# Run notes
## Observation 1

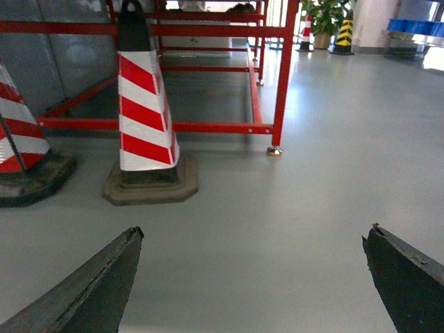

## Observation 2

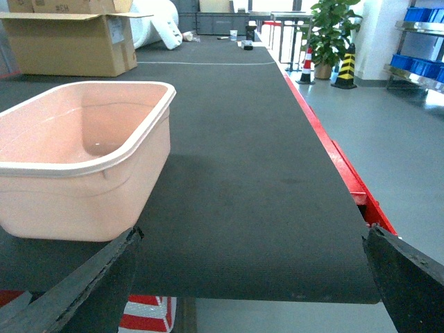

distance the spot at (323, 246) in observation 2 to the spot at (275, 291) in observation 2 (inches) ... 3.7
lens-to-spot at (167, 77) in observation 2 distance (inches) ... 48.6
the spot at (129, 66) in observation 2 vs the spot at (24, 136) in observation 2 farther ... spot at (129, 66) in observation 2
